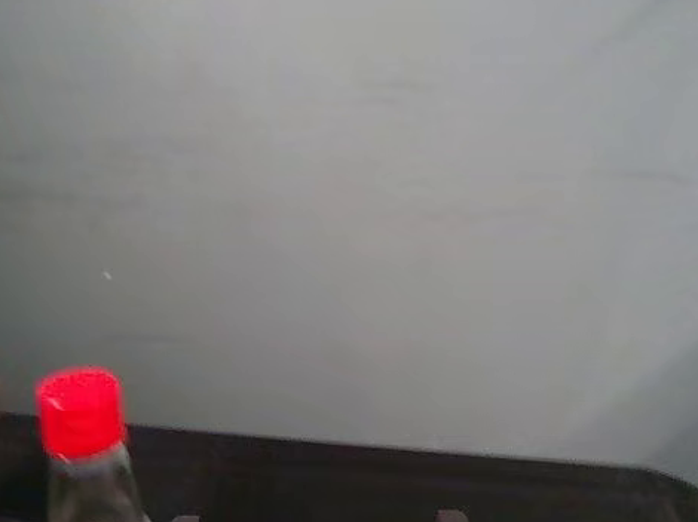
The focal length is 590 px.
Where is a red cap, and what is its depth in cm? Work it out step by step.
Pixel: (79, 398)
Edge pixels: (40, 418), (121, 406)
Apparent size = √((121 − 40)² + (418 − 406)²) = 82 px
Real size ≈ 2.9 cm
Depth = focal length × real size / apparent size = 590 × 2.9 / 82 = 20.9 cm
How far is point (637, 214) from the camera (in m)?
0.668
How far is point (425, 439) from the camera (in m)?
0.823
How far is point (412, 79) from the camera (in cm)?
64.9
